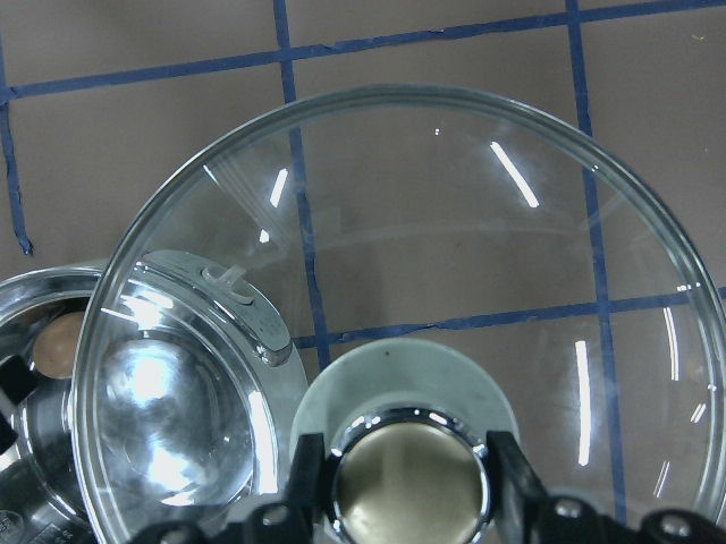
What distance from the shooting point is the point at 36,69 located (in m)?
0.437

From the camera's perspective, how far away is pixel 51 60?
17.19 inches

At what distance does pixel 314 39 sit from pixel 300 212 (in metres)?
0.143

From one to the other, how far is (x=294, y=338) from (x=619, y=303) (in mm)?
273

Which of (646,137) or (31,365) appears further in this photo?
(646,137)

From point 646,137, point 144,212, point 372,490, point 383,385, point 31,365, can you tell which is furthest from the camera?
point 646,137

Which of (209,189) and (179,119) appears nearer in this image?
(209,189)

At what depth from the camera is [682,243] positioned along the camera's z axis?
190 mm

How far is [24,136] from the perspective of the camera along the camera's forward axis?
440mm

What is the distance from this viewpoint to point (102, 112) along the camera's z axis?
17.22 inches

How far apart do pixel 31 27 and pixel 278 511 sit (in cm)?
48.9

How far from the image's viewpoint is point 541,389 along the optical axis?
0.439 metres

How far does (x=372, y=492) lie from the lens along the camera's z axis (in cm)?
13.9

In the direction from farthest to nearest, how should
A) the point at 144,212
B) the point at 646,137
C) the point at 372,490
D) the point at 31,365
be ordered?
1. the point at 646,137
2. the point at 31,365
3. the point at 144,212
4. the point at 372,490

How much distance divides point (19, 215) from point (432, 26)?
0.381 metres

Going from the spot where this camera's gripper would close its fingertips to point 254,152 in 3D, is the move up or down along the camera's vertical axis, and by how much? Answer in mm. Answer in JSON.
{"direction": "up", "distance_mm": 104}

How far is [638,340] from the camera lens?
0.436 metres

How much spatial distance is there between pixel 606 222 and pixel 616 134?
7.3cm

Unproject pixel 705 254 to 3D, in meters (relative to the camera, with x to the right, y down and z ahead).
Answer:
(0.278, -0.012, 0.433)

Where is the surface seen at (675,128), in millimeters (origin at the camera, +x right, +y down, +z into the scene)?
(251, -115, 429)

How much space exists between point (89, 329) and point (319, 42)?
0.319 meters

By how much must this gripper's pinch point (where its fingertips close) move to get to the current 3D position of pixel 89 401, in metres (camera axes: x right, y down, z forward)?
(-0.119, -0.009, 0.042)

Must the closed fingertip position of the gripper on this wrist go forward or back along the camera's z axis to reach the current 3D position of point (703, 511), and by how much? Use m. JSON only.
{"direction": "forward", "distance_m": 0.029}

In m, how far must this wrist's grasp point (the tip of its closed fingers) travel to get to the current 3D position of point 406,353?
0.034

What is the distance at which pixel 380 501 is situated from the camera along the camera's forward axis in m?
0.139

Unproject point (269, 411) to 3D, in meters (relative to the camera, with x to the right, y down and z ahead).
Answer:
(-0.053, 0.076, 0.279)

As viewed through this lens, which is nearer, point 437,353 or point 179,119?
point 437,353
